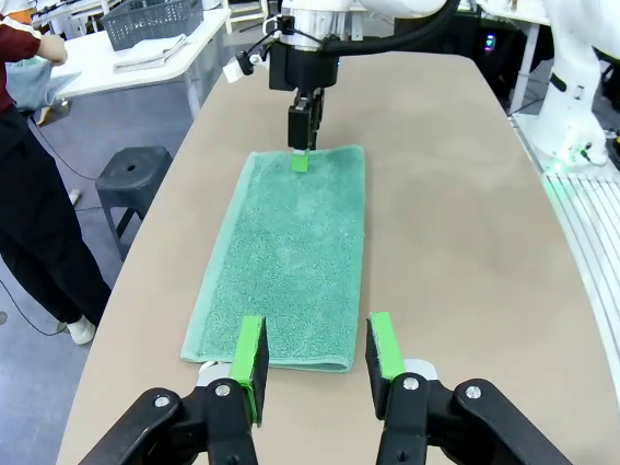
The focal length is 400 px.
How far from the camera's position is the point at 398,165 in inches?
23.08

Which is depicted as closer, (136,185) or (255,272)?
(255,272)

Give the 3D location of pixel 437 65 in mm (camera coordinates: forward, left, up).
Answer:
(835, -296, 389)

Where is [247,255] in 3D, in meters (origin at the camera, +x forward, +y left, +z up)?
(0.483, 0.076, -0.028)

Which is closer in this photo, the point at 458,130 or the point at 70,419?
the point at 70,419

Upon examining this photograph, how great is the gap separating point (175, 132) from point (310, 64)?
2064 mm

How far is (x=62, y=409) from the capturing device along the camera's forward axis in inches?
46.04

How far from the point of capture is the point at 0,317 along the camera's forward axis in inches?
56.20

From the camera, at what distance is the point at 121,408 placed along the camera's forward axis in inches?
13.98

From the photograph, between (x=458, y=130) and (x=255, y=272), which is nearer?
(x=255, y=272)

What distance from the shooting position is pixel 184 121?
2.398m

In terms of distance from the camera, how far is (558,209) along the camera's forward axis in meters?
0.697

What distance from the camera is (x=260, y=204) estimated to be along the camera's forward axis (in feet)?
1.786

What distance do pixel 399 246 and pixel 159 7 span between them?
1056 millimetres

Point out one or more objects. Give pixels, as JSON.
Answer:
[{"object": "dark mesh basket", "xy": [155, 14]}]

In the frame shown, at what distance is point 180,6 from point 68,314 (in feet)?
3.658

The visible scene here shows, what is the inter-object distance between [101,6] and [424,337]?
11.951ft

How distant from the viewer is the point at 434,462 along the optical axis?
30.7cm
